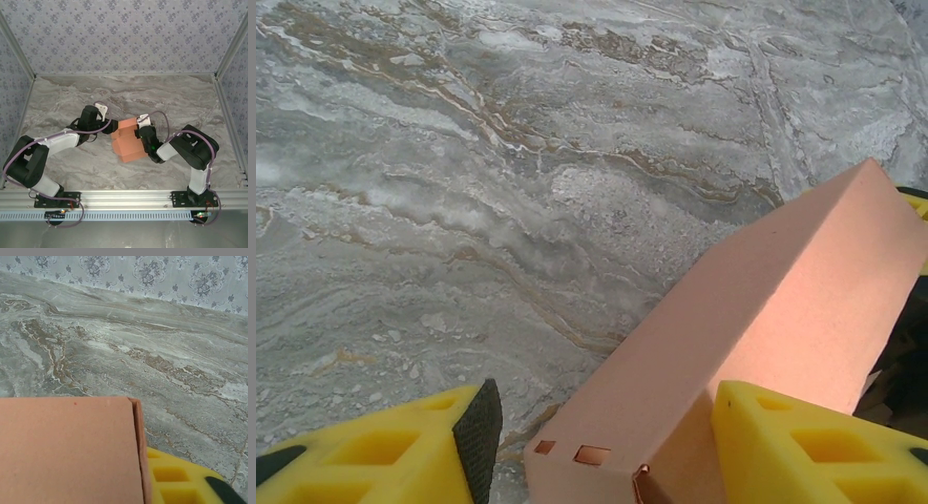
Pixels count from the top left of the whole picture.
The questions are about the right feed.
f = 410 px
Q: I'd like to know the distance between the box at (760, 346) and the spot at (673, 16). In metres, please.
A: 0.304
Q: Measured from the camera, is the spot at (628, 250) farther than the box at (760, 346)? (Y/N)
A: Y
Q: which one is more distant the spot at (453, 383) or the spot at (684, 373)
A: spot at (453, 383)
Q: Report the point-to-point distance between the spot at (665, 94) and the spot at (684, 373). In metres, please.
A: 0.227
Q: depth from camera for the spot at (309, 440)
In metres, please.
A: 0.066
